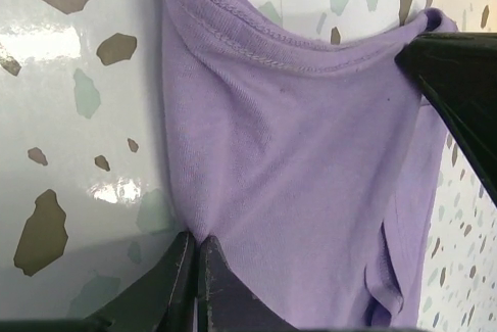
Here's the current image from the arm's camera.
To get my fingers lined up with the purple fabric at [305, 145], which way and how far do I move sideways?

right 0.048 m

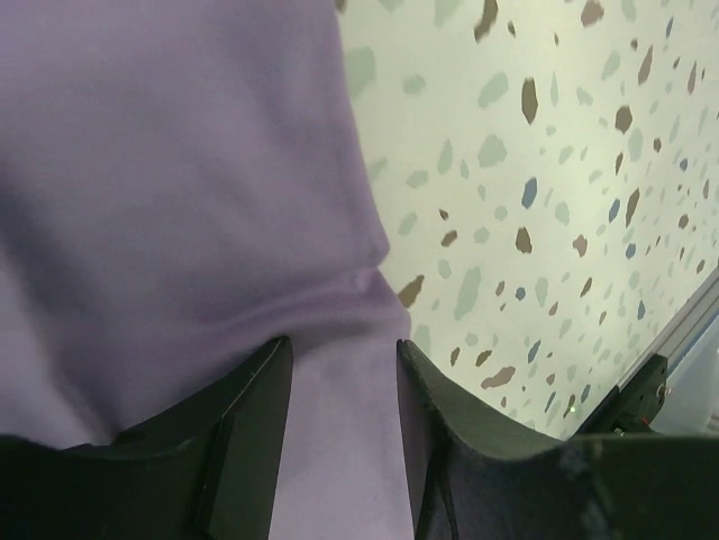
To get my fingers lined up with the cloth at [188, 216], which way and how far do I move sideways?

left 0.043 m

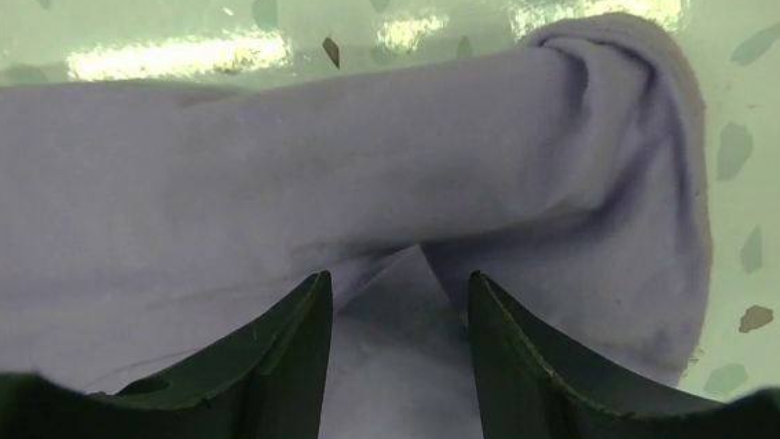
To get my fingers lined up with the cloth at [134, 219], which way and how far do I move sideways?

left 0.086 m

